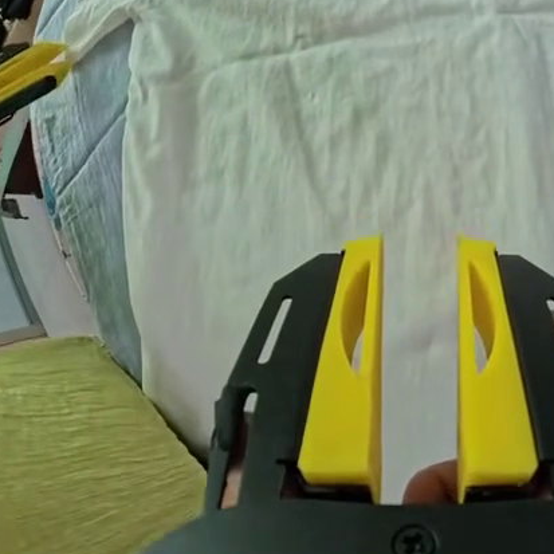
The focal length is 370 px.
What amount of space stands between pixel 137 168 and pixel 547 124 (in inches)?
12.66

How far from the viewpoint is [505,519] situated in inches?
1.61

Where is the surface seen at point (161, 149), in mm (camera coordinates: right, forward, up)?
(-102, 312, 103)

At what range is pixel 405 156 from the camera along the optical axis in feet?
0.709

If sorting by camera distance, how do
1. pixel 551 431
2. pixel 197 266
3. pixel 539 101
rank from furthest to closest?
pixel 197 266, pixel 539 101, pixel 551 431

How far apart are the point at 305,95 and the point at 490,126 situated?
13.0 cm

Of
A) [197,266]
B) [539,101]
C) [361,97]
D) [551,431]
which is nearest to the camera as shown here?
[551,431]

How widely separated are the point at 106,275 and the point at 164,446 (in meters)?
0.171

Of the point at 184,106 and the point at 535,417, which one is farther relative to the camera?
the point at 184,106

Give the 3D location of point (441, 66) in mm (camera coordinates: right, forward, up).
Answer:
(95, 197, 134)

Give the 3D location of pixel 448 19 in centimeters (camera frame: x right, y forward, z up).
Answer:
(9.7, 18.9, 16.8)

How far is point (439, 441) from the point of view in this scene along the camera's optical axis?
0.224 m

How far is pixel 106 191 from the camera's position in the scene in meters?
0.369

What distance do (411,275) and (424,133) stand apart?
90mm

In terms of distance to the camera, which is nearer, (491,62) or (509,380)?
(509,380)

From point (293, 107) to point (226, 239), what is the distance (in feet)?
0.356

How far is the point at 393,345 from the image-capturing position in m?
0.233

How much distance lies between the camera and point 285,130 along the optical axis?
0.259 meters

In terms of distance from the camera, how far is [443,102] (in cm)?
19.9

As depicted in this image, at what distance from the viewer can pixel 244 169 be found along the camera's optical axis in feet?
0.915

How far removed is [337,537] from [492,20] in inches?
10.46

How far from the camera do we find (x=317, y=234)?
0.830 ft

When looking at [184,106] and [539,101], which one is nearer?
[539,101]
